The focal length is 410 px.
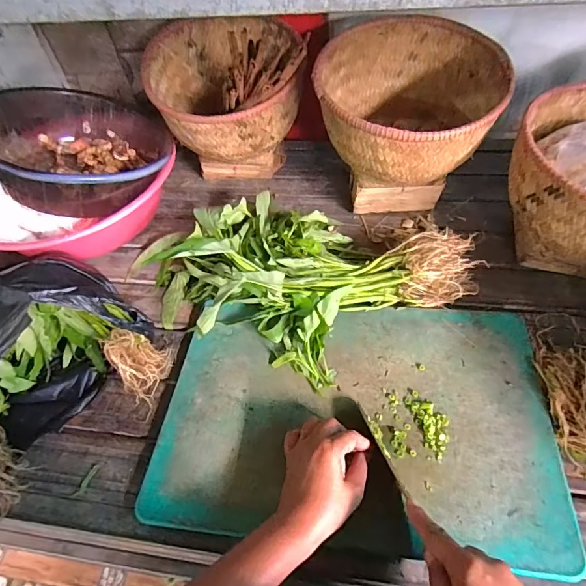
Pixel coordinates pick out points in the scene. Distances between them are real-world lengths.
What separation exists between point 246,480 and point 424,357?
0.261 meters

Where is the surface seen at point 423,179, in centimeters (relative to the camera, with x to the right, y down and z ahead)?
(18.8, -16.4, 58.6)

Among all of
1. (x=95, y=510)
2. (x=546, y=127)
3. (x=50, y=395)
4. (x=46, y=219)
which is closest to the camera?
(x=95, y=510)

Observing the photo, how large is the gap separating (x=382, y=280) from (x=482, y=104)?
1.068 ft

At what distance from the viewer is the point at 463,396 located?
48.9cm

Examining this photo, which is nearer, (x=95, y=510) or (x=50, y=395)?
(x=95, y=510)

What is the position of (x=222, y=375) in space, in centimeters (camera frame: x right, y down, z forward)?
(-9.1, 10.6, 53.5)

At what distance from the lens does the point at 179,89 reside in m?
0.787

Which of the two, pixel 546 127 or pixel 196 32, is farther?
pixel 196 32

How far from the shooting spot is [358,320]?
567 millimetres

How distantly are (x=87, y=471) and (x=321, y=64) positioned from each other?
24.59 inches

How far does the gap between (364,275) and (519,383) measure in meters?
0.231

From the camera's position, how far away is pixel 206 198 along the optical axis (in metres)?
0.810

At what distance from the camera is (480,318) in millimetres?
557

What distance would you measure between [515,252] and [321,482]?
45.6 cm

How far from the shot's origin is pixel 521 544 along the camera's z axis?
1.292 ft

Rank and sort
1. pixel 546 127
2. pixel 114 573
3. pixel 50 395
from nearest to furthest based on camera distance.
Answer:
pixel 50 395
pixel 546 127
pixel 114 573

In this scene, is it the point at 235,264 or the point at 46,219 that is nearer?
the point at 235,264

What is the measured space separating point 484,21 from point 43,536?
1.497m

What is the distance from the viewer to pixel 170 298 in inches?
25.27

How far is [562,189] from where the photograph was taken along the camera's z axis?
1.517ft

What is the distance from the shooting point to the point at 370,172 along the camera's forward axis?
59.0 cm

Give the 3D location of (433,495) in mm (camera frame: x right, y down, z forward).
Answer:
(146, 210, 425)
